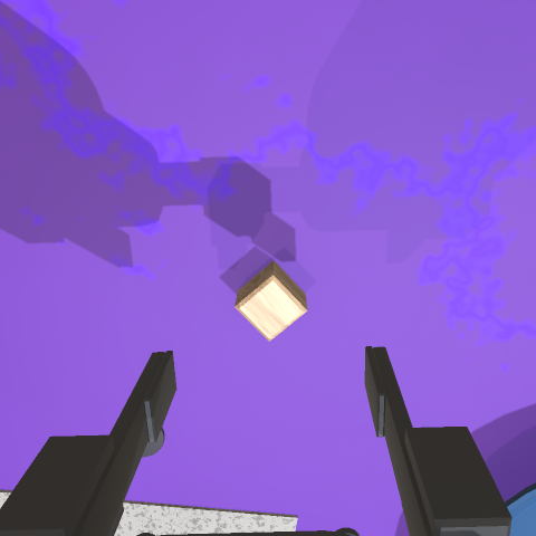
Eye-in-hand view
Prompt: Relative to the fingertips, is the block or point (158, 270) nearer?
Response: The block.

